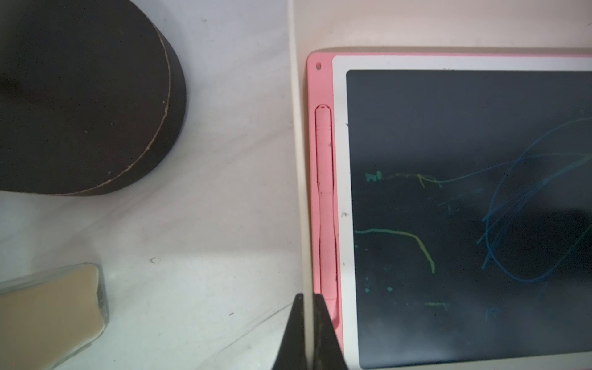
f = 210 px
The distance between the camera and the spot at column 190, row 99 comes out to 13.7 cm.
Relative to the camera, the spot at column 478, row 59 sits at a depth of 13.1 cm.
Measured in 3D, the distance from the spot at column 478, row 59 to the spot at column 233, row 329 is 22.3 cm.
